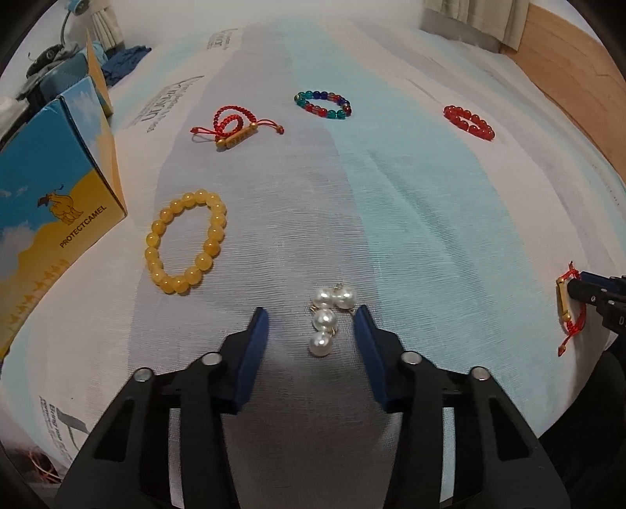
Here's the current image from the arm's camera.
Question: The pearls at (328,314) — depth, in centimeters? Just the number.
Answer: 11.6

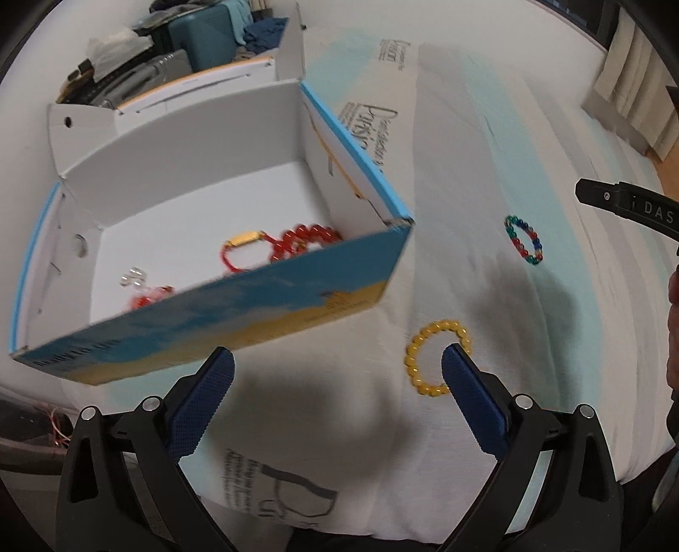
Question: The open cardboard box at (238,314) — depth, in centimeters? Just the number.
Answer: 15.2

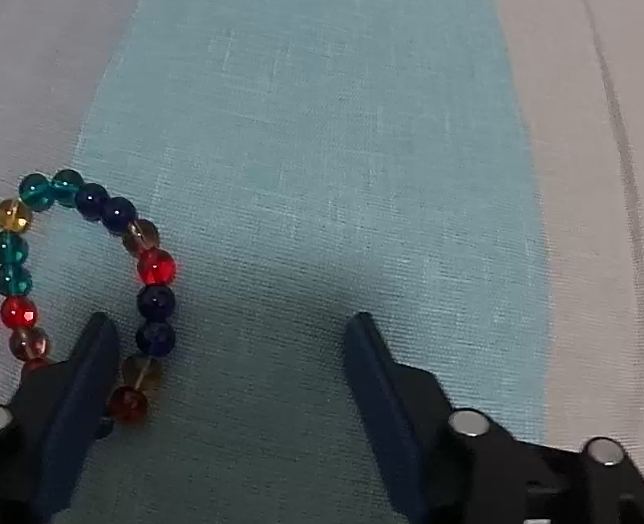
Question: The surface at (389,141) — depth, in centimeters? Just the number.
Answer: 15.1

